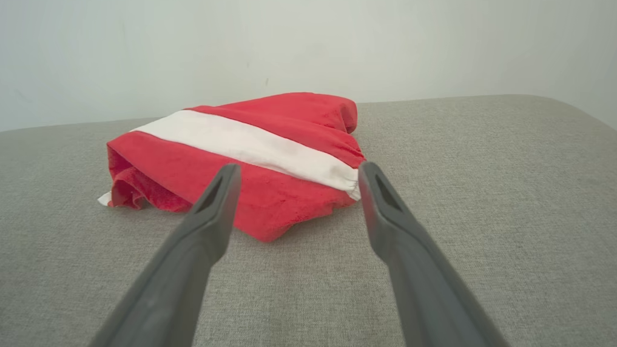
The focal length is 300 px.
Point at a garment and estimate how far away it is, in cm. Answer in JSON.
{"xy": [281, 134], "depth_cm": 23.4}
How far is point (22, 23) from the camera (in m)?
0.613
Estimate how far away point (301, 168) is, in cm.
21.4
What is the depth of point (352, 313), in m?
0.182
